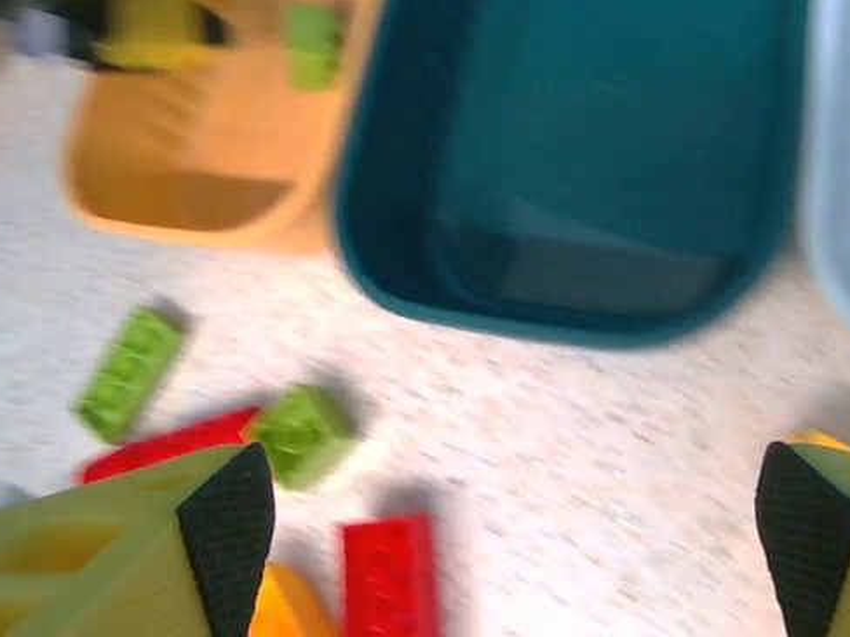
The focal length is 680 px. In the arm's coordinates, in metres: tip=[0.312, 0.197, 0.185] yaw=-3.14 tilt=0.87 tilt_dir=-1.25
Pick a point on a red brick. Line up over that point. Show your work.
Red brick: at (384, 576)
Going straight down, the gripper lands at: (679, 477)
Error right in the picture ≈ -0.108 m
Error up in the picture ≈ -0.034 m
Picture right, in the arm's axes = (cos(yaw), sin(yaw)) = (cos(-3.14), sin(-3.14)) = (-1.000, -0.002)
Picture up, in the arm's axes = (-sin(yaw), cos(yaw)) = (0.002, -1.000)
Move = error right × picture right + error up × picture up = -0.108 × (-1.000, -0.002) + (-0.034) × (0.002, -1.000) = (0.108, 0.034) m
New position = tip + move = (0.312, 0.197) + (0.108, 0.034) = (0.420, 0.231) m
Length of the move = √(0.108² + 0.034²) = 0.113 m
Already lined up (within 0.02 m)? 0.113 ≥ 0.02, so no
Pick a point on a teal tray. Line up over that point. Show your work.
Teal tray: at (607, 80)
Going straight down, the gripper lands at: (679, 477)
Error right in the picture ≈ -0.016 m
Error up in the picture ≈ 0.167 m
Picture right, in the arm's axes = (cos(yaw), sin(yaw)) = (cos(-3.14), sin(-3.14)) = (-1.000, -0.002)
Picture up, in the arm's axes = (-sin(yaw), cos(yaw)) = (0.002, -1.000)
Move = error right × picture right + error up × picture up = -0.016 × (-1.000, -0.002) + 0.167 × (0.002, -1.000) = (0.016, -0.167) m
New position = tip + move = (0.312, 0.197) + (0.016, -0.167) = (0.328, 0.030) m
Length of the move = √(0.016² + (-0.167)²) = 0.168 m
Already lined up (within 0.02 m)? 0.168 ≥ 0.02, so no
